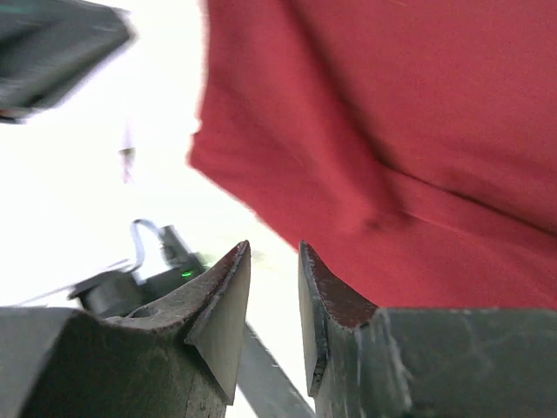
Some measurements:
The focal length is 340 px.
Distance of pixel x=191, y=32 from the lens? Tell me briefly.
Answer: In this image, the depth of pixel x=191, y=32 is roughly 348 mm.
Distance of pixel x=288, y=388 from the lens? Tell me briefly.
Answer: In this image, the depth of pixel x=288, y=388 is roughly 374 mm.
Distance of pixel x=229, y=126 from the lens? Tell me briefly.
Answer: In this image, the depth of pixel x=229, y=126 is roughly 319 mm.
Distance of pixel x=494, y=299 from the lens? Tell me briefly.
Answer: In this image, the depth of pixel x=494, y=299 is roughly 174 mm.
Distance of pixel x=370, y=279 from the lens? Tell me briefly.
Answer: In this image, the depth of pixel x=370, y=279 is roughly 229 mm.
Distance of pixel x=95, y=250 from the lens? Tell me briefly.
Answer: In this image, the depth of pixel x=95, y=250 is roughly 736 mm.
